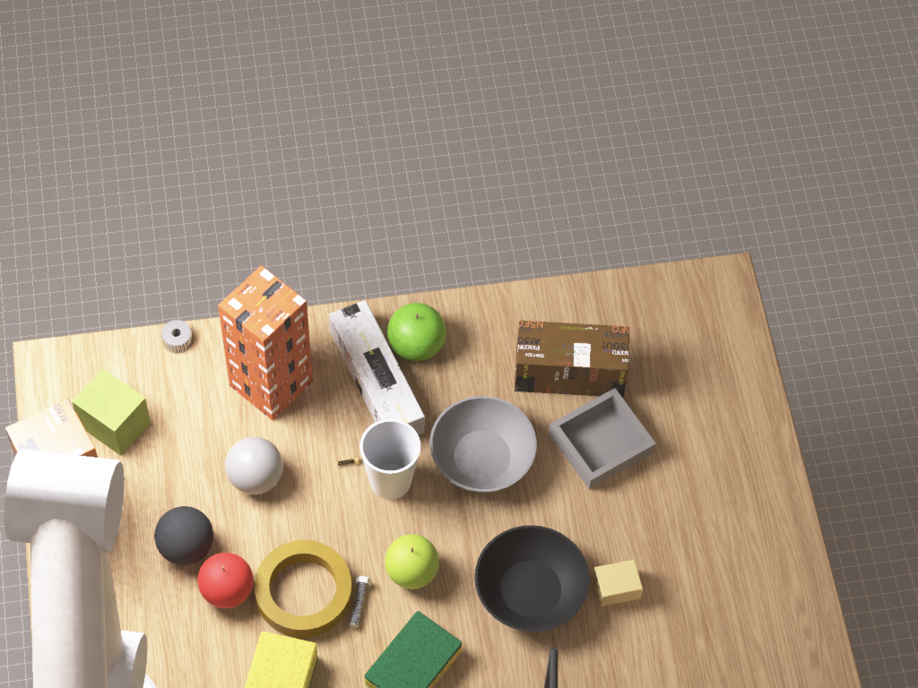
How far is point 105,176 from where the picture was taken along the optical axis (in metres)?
3.440

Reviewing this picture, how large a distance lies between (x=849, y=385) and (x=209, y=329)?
111.8cm

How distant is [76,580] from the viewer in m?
1.945

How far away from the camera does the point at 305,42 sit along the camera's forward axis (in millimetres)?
3577

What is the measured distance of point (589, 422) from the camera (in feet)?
8.424

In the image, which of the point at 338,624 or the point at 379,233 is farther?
the point at 379,233

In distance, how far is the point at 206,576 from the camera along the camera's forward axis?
240.8cm

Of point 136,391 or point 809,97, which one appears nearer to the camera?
point 136,391

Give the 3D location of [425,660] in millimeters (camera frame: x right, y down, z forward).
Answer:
(-37, 350, 2392)

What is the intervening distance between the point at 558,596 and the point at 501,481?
0.154m

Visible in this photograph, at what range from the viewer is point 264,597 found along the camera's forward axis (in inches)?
95.56

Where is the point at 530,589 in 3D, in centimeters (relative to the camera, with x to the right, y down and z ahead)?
(8.1, 27.9, 246.1)

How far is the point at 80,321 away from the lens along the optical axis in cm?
331.0

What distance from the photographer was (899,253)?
134.04 inches

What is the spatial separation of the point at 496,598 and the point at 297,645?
0.234 meters

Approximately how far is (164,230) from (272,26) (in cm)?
43.0

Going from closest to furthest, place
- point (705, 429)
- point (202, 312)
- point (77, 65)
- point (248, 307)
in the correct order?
point (248, 307)
point (705, 429)
point (202, 312)
point (77, 65)
